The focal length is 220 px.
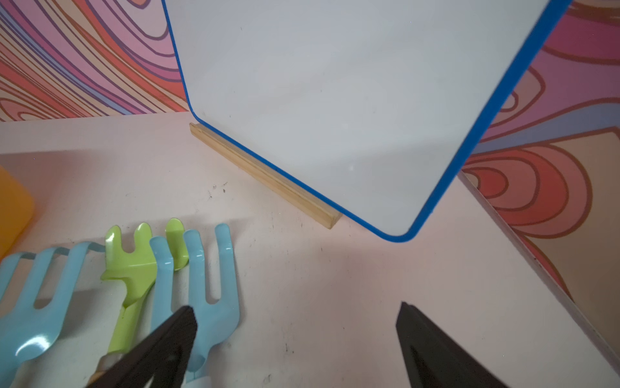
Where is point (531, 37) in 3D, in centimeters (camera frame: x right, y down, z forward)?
(8.9, -5.6, 8.4)

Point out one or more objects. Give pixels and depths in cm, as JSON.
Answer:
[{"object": "light blue rakes", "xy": [216, 319], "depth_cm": 16.8}]

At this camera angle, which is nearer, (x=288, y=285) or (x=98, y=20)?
(x=288, y=285)

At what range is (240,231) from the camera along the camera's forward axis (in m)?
0.229

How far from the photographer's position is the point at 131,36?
0.327 metres

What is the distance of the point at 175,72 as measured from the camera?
1.205ft

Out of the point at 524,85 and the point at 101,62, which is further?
the point at 101,62

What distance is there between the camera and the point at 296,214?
0.244 meters

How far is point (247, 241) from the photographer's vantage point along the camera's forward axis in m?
0.221

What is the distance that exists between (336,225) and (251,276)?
0.325 ft

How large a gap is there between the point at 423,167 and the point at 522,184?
260 mm

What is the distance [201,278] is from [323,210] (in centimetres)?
12.0

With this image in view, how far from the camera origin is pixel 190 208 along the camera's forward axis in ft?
0.808

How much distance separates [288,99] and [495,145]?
1.051 feet

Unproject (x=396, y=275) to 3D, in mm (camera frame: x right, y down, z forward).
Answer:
(89, 71, 201)

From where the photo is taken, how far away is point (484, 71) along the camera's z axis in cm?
9.5

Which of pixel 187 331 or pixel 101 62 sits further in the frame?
pixel 101 62

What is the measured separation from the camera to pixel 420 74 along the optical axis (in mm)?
111
